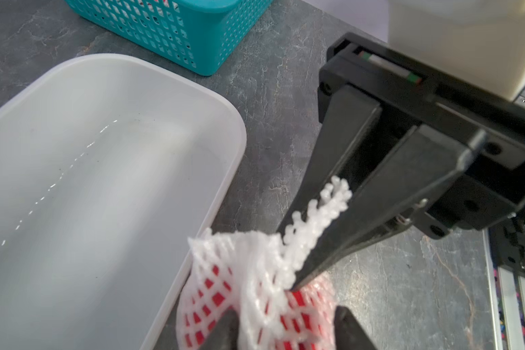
planar end effector move to the white tray at column 241, row 142: left by 35 millimeters, up by 35 millimeters
camera range to the white tray at column 241, row 142: 196 millimeters
